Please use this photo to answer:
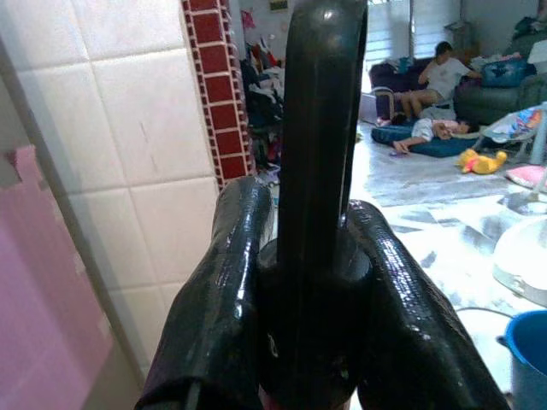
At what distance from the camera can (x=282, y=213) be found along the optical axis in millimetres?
58

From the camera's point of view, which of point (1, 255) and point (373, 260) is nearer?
point (373, 260)

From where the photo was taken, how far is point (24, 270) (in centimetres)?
46.3

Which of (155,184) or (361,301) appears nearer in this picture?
(361,301)

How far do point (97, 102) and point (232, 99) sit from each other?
0.784 ft

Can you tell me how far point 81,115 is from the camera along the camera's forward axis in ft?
2.02

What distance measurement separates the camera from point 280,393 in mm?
70

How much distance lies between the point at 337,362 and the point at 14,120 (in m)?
0.61

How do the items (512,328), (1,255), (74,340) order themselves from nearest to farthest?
(1,255)
(74,340)
(512,328)

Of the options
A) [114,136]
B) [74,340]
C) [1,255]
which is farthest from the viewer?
[114,136]

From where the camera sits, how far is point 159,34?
569mm

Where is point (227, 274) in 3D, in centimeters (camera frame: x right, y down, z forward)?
(-0.9, 1.2, 6.2)

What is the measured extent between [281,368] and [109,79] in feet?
2.13

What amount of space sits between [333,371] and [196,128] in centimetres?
60.4

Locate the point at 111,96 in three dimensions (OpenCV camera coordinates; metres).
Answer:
(-0.289, -0.187, 0.606)

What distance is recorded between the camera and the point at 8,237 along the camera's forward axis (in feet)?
1.46

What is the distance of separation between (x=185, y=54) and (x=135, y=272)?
1.506 ft

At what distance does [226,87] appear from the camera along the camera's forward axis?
597mm

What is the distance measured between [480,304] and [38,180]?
1.35 meters

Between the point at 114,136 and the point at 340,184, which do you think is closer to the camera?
the point at 340,184

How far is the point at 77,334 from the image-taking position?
54.6 cm

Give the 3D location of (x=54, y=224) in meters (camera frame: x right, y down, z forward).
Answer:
(-0.349, 0.031, 0.544)

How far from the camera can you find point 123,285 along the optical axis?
2.500 ft
